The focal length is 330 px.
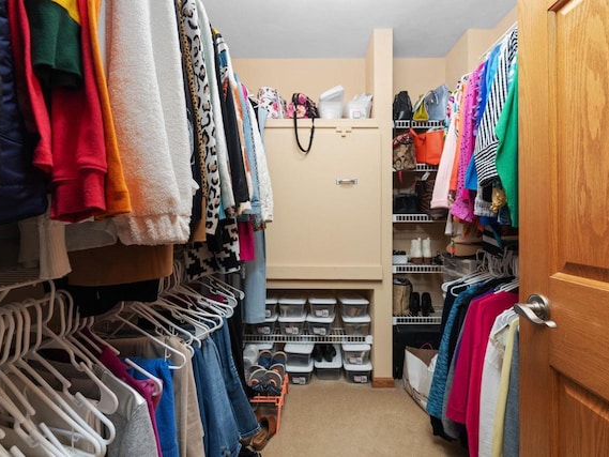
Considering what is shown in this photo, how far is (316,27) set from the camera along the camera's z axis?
2.14 meters

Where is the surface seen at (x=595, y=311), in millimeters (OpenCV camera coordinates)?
(553, 158, 621)

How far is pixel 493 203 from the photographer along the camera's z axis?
1.10m

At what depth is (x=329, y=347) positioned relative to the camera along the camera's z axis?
2330 millimetres

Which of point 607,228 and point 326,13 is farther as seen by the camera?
point 326,13

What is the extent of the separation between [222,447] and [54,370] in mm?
646

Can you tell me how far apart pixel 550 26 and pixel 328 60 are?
2043 millimetres

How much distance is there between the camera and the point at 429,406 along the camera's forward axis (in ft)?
4.91

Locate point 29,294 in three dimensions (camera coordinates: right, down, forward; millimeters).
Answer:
(-814, 197, 989)

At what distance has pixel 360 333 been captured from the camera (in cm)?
223

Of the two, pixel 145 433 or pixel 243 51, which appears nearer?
pixel 145 433

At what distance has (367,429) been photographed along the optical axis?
1722 mm

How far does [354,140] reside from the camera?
6.84 feet

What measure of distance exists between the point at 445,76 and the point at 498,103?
167 cm

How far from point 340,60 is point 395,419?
2459 millimetres

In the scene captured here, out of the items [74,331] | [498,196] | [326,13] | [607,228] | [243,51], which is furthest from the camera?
[243,51]

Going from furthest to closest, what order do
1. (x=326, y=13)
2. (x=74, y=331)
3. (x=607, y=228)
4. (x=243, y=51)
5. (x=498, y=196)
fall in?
(x=243, y=51) → (x=326, y=13) → (x=498, y=196) → (x=74, y=331) → (x=607, y=228)

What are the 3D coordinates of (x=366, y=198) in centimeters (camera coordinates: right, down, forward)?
(40, -19, 210)

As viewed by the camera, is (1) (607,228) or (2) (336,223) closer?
(1) (607,228)

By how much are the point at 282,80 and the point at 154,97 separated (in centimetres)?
223

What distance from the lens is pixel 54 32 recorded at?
0.45m

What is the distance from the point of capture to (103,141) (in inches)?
19.0

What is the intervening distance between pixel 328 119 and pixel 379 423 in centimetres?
179
